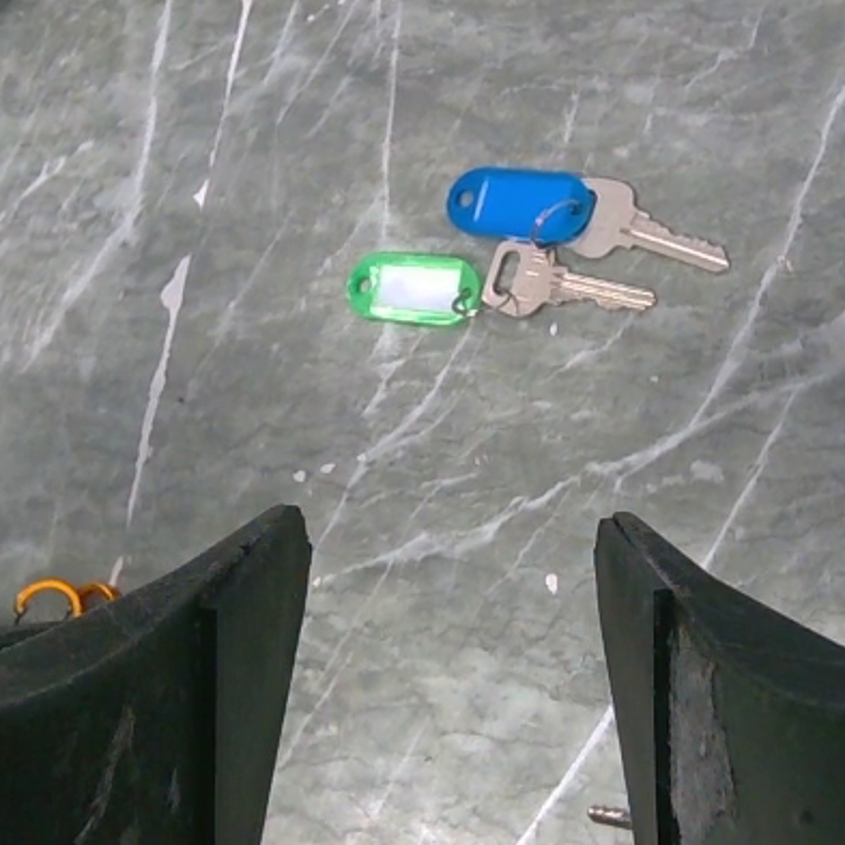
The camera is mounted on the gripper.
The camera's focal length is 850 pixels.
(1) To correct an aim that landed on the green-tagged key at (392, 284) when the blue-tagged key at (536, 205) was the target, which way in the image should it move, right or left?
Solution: Right
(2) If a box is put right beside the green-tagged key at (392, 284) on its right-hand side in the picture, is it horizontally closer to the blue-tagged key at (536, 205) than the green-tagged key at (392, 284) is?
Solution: Yes
